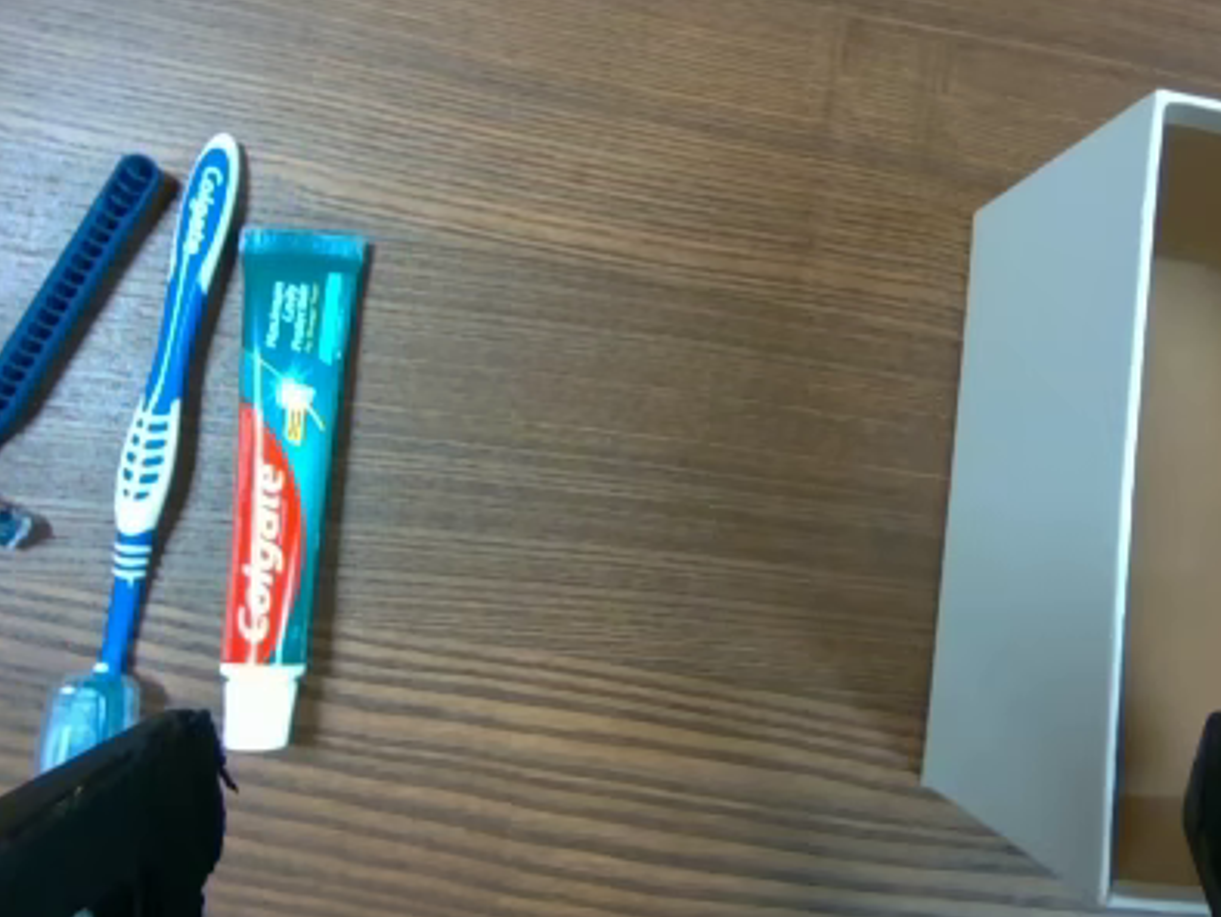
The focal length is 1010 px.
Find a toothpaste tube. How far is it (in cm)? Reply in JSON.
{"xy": [299, 264], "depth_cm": 28.8}
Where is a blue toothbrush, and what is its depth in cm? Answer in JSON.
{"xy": [94, 701], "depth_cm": 26.1}
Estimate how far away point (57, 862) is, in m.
0.072
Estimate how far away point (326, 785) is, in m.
0.281
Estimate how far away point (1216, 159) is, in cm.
26.1
